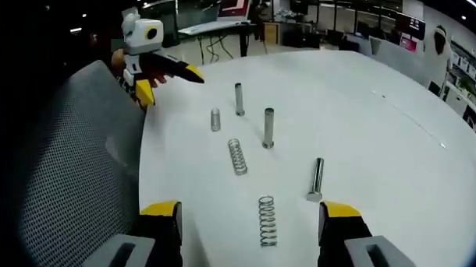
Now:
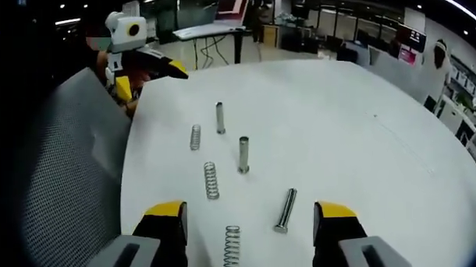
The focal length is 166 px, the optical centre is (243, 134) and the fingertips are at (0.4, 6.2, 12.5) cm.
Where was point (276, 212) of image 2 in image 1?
[306, 181]
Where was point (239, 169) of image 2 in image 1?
[264, 144]
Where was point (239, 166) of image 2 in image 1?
[264, 141]
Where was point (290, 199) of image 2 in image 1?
[318, 167]
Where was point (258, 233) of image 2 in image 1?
[292, 203]
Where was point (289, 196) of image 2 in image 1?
[317, 165]
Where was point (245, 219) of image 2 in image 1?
[277, 191]
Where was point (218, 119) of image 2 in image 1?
[237, 100]
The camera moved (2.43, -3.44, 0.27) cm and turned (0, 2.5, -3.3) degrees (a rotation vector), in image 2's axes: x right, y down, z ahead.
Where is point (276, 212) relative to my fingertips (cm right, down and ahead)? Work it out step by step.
Same point in image 1: (306, 181)
Lens distortion: too large to triangulate
Depth by eye ≈ 18.3 cm
Right of the camera ≈ 4.0 cm
Down from the camera ≈ 9.6 cm
Offset = (right, down, depth) − fingertips = (4.0, 9.6, 18.3) − (0.4, 6.2, 12.5) = (3.6, 3.4, 5.8) cm
Would closing now pinch that exact spot? no
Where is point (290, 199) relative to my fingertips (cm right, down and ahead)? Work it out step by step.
Same point in image 1: (318, 167)
Lens distortion: too large to triangulate
Depth by eye ≈ 18.9 cm
Right of the camera ≈ 5.8 cm
Down from the camera ≈ 8.2 cm
Offset = (right, down, depth) − fingertips = (5.8, 8.2, 18.9) − (0.4, 6.2, 12.5) = (5.4, 2.0, 6.4) cm
Would closing now pinch that exact spot? no
